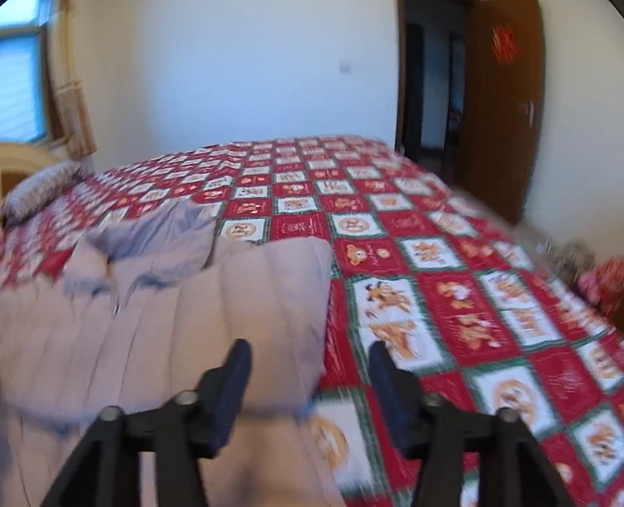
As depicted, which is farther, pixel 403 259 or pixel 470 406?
pixel 403 259

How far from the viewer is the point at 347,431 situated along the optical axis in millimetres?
177

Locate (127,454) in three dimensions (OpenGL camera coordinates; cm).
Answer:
(-5.2, -5.5, -4.7)

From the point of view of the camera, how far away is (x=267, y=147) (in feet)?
3.55

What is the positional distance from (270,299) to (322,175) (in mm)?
512

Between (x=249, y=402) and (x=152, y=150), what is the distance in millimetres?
2281

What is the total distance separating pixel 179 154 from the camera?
1136 millimetres

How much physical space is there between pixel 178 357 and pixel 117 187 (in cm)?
92.6

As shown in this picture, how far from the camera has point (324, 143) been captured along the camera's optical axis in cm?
106.3

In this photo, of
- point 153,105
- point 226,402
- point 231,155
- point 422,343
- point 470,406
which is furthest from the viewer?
point 153,105

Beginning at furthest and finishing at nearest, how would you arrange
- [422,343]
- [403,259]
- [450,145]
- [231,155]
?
[450,145] → [231,155] → [403,259] → [422,343]

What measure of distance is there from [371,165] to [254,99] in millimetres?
1508

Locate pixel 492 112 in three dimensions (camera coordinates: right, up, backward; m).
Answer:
(1.499, 1.215, -1.687)

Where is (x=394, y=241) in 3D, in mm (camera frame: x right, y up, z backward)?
(128, 21, -411)

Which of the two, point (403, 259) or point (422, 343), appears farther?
point (403, 259)

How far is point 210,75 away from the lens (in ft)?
5.32

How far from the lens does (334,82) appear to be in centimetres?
180.1

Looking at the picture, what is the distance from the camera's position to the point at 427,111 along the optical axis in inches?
131.41

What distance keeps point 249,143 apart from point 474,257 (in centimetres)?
110.6

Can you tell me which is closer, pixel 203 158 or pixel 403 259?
pixel 403 259

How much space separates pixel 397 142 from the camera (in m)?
2.11

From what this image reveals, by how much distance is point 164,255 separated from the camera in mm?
317

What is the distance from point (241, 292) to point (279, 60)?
6.725 feet
